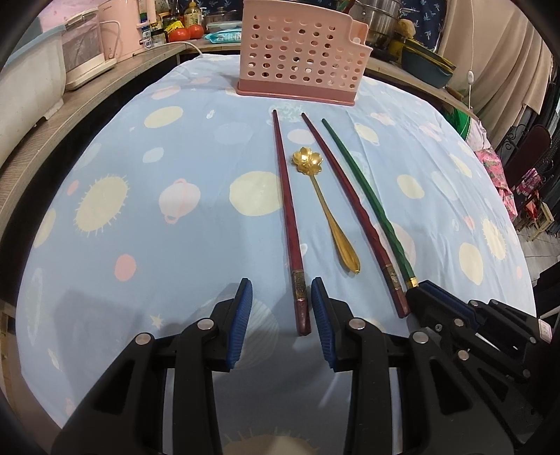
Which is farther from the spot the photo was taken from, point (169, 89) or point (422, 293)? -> Point (169, 89).
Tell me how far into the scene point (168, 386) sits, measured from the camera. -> 87 millimeters.
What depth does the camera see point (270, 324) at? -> 116 millimeters.
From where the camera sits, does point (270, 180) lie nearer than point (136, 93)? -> Yes.
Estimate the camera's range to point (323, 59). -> 223 millimeters.
